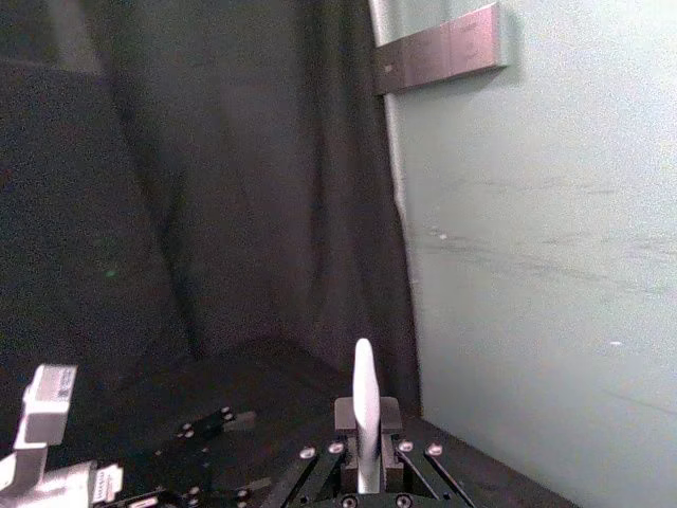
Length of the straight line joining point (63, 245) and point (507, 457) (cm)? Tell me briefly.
Close to 95 cm.
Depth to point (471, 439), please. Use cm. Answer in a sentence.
Its depth is about 95 cm.
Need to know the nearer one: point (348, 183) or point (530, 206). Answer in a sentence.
The closer one is point (530, 206).
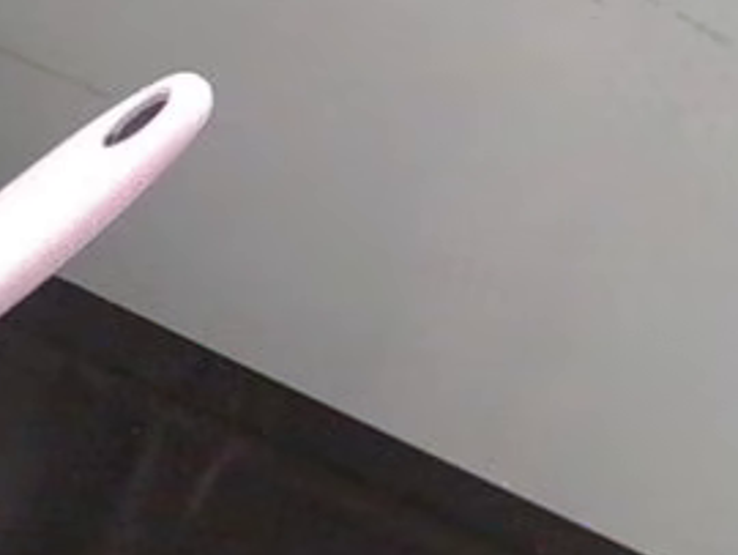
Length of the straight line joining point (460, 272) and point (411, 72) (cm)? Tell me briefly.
Close to 14 cm.
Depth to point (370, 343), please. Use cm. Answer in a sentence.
Its depth is about 74 cm.
